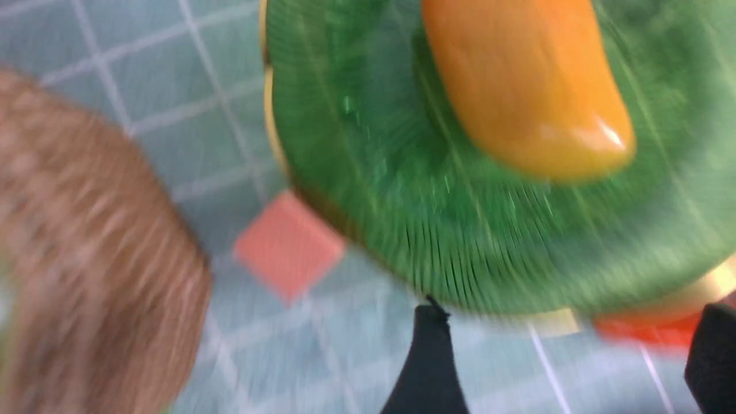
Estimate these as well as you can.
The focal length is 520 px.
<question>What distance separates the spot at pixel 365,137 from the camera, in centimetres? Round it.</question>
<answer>approximately 25 centimetres</answer>
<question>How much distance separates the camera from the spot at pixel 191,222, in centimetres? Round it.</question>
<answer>approximately 25 centimetres</answer>
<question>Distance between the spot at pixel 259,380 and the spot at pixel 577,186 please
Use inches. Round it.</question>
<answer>approximately 7 inches</answer>
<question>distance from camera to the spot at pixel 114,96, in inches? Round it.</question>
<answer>approximately 10 inches</answer>
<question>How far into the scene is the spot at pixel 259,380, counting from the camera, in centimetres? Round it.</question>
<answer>approximately 25 centimetres</answer>
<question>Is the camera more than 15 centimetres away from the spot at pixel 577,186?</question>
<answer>yes</answer>
